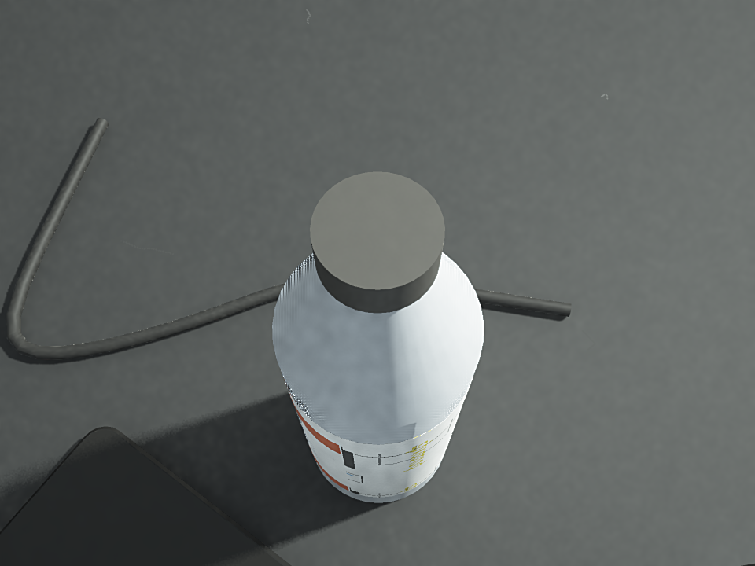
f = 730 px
Query: Depth estimate for the bottle @ (x=377, y=343), please. (in millimetres)
Result: 180
Query: Quick one: depth of pixel (x=334, y=464) (millimetres)?
Result: 266
Query: Which would the camera see as farther away: pixel (x=739, y=193) or pixel (x=404, y=451)?
Result: pixel (x=739, y=193)
Query: How far off is pixel (x=570, y=500) from whoever took this picture (millimetres)?
Result: 319
Query: Pixel (x=477, y=239) is how far from the camera (millimetres)?
Result: 374
Query: Tell me the distance from the camera to pixel (x=23, y=350). (in millimetres)
Result: 343
